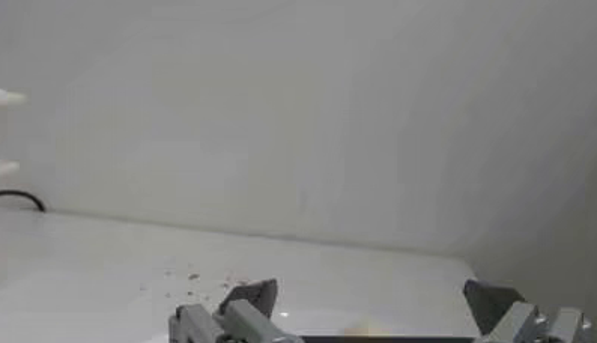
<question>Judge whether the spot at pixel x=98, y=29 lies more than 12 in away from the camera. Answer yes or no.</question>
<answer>yes</answer>
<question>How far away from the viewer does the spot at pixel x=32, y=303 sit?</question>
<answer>about 48.8 cm</answer>
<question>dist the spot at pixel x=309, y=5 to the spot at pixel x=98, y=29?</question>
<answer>about 28.2 cm</answer>
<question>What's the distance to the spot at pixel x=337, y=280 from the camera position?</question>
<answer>about 58.7 cm</answer>
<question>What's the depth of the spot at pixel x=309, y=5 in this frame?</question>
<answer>about 64.0 cm</answer>
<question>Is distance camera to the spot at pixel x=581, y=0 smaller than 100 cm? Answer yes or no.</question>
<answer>yes</answer>
